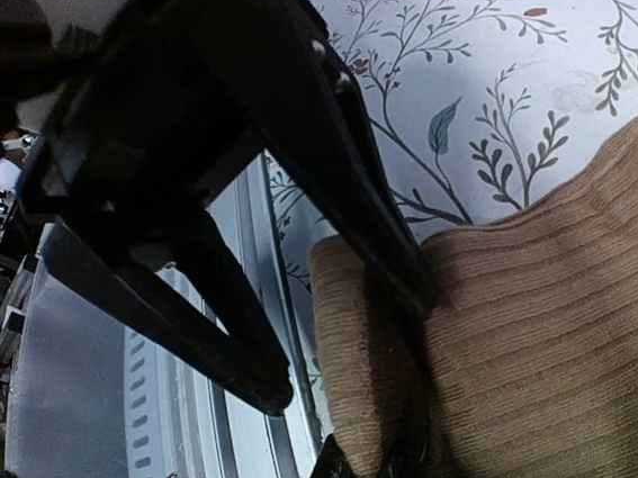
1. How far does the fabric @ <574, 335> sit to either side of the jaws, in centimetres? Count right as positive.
5.0
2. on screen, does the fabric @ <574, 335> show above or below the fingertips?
above
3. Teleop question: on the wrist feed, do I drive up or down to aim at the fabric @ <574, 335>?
up
